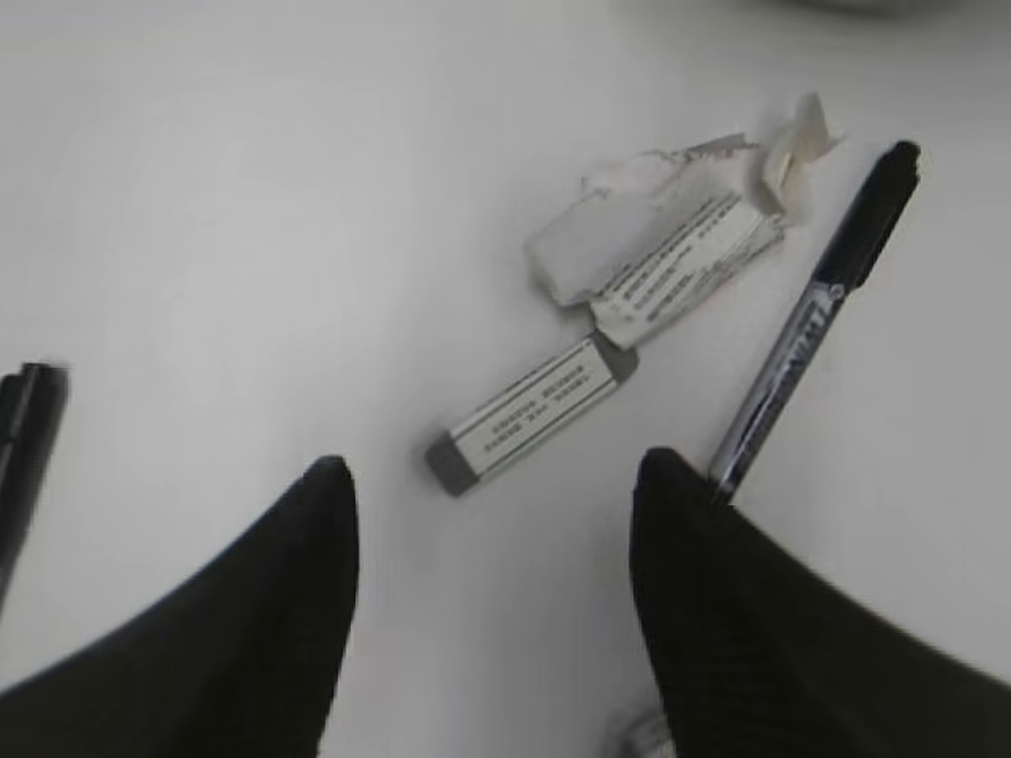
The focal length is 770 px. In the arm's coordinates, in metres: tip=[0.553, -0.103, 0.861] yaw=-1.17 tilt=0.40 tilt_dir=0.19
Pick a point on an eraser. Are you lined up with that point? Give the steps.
Eraser: at (529, 414)
Spot straight below the gripper: (468, 438)
Gap right in the image ≈ 0.016 m
Gap up in the image ≈ 0.005 m
Image right, in the arm's axes = (cos(yaw), sin(yaw)) = (cos(-1.17), sin(-1.17)) = (0.390, -0.921)
Image up, in the arm's axes = (-sin(yaw), cos(yaw)) = (0.921, 0.390)
Move = gap right × image right + gap up × image up = 0.016 × (0.390, -0.921) + 0.005 × (0.921, 0.390) = (0.011, -0.013) m
Goal = tip + move = (0.553, -0.103) + (0.011, -0.013) = (0.564, -0.116) m
Distance to move = √(0.011² + (-0.013)²) = 0.017 m
Lined up (within 0.02 m)? 0.017 < 0.02, so yes
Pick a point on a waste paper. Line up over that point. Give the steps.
Waste paper: at (664, 237)
Spot straight below the gripper: (468, 438)
Gap right in the image ≈ 0.049 m
Gap up in the image ≈ 0.051 m
Image right, in the arm's axes = (cos(yaw), sin(yaw)) = (cos(-1.17), sin(-1.17)) = (0.390, -0.921)
Image up, in the arm's axes = (-sin(yaw), cos(yaw)) = (0.921, 0.390)
Move = gap right × image right + gap up × image up = 0.049 × (0.390, -0.921) + 0.051 × (0.921, 0.390) = (0.066, -0.025) m
Goal = tip + move = (0.553, -0.103) + (0.066, -0.025) = (0.619, -0.128) m
Distance to move = √(0.066² + (-0.025)²) = 0.071 m
Lined up before the move (within 0.02 m)? 0.071 ≥ 0.02, so no
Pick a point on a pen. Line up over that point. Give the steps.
Pen: at (814, 316)
Spot straight below the gripper: (468, 438)
Gap right in the image ≈ 0.098 m
Gap up in the image ≈ 0.031 m
Image right, in the arm's axes = (cos(yaw), sin(yaw)) = (cos(-1.17), sin(-1.17)) = (0.390, -0.921)
Image up, in the arm's axes = (-sin(yaw), cos(yaw)) = (0.921, 0.390)
Move = gap right × image right + gap up × image up = 0.098 × (0.390, -0.921) + 0.031 × (0.921, 0.390) = (0.067, -0.078) m
Goal = tip + move = (0.553, -0.103) + (0.067, -0.078) = (0.620, -0.181) m
Distance to move = √(0.067² + (-0.078)²) = 0.103 m
Lined up before the move (within 0.02 m)? 0.103 ≥ 0.02, so no
